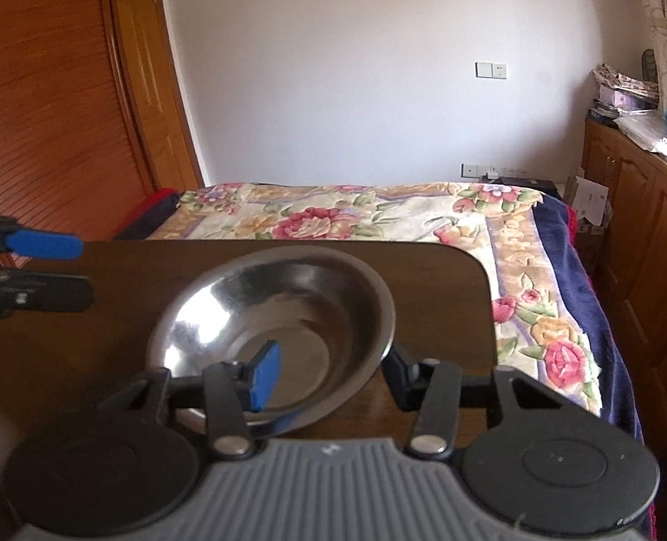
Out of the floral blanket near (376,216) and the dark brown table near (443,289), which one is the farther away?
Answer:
floral blanket
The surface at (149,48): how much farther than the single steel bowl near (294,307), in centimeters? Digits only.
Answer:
128.8
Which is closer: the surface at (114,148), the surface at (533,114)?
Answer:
surface at (114,148)
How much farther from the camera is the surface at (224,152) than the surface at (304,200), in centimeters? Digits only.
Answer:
89.5
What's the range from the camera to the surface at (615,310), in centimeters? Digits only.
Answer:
106.1
